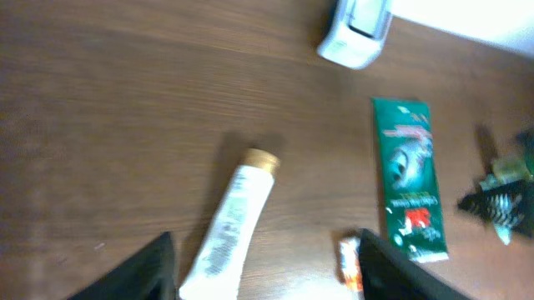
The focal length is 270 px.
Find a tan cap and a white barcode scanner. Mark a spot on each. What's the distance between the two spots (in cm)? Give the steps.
Tan cap: at (259, 158), depth ≈ 36.1 cm
White barcode scanner: at (351, 46), depth ≈ 44.2 cm
Gap in the image plane ≈ 23.5 cm
Depth gap = 44.2 − 36.1 = 8.1 cm
Straight-line distance = √(gap in the image plane² + depth gap²) = √(23.5² + 8.1²) = 24.9 cm
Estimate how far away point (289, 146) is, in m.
0.430
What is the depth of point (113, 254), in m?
0.319
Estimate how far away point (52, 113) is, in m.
0.314
